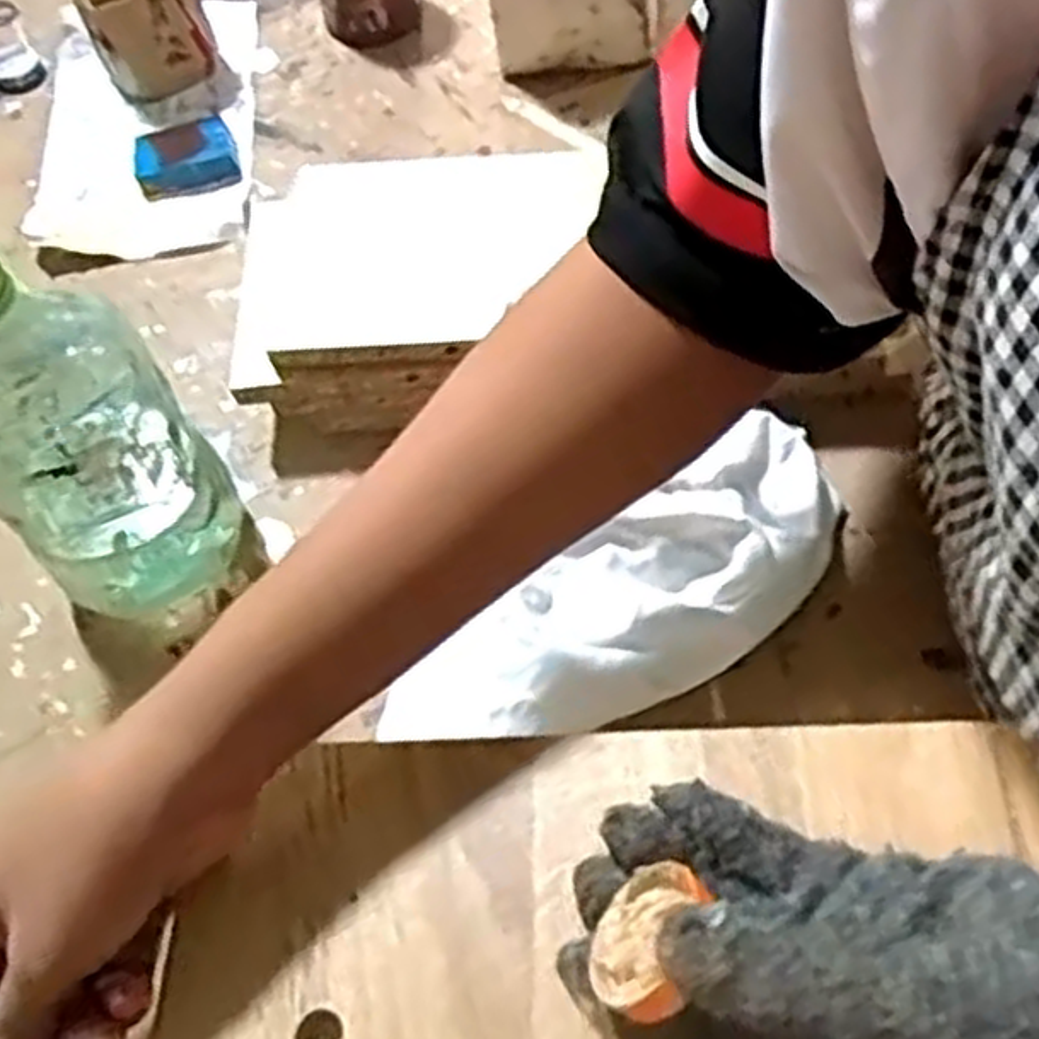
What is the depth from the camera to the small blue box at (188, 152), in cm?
67.7
